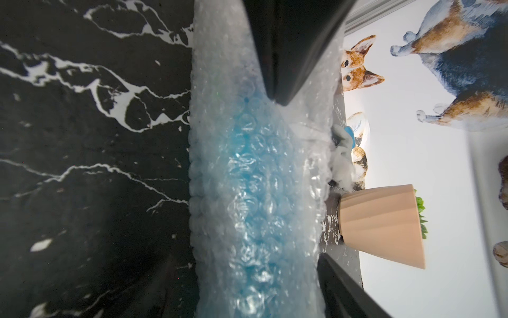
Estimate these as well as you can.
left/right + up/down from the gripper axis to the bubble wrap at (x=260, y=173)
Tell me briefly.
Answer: You'd move 0.006 metres to the right and 0.043 metres up.
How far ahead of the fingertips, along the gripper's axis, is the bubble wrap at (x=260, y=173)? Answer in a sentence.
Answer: The forward distance from the fingertips along the gripper's pointing direction to the bubble wrap at (x=260, y=173) is 0.015 metres.
